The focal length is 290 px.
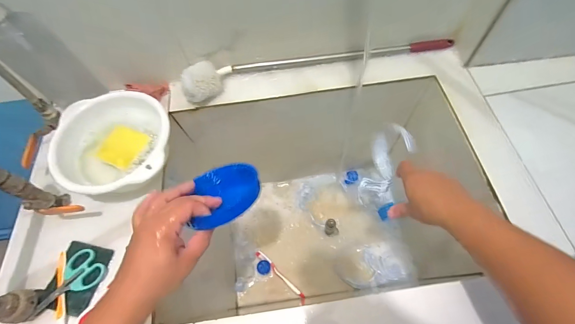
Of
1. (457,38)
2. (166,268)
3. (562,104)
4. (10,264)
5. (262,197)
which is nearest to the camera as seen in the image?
(166,268)

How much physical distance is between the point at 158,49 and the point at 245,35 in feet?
0.639

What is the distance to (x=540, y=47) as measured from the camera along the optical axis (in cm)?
112.1

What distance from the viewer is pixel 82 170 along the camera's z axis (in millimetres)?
527

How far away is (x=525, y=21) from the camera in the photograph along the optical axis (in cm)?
112.5

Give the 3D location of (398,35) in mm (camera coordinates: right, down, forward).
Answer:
(250, -284, 642)

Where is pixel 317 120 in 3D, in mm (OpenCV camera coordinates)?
(102, -141, 969)

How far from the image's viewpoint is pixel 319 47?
0.689m

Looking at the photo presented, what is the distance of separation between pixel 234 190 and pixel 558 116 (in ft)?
2.070

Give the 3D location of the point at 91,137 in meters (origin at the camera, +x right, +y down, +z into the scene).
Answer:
(-0.371, -0.046, 0.541)

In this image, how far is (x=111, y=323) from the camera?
0.931ft

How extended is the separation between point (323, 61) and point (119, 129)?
44.4cm

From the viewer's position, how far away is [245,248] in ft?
2.851

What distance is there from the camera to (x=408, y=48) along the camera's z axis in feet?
2.116

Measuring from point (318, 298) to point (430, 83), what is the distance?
0.628 metres

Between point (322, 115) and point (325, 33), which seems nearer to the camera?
point (325, 33)

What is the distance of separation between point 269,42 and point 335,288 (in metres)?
0.682

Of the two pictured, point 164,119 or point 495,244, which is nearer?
point 495,244

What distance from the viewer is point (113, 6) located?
53.3 cm

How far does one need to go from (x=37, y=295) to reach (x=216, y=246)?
1.409ft

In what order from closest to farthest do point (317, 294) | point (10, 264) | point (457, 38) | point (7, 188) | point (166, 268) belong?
point (166, 268) → point (7, 188) → point (10, 264) → point (457, 38) → point (317, 294)

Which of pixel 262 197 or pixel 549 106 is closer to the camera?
pixel 549 106

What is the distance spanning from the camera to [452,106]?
578 mm
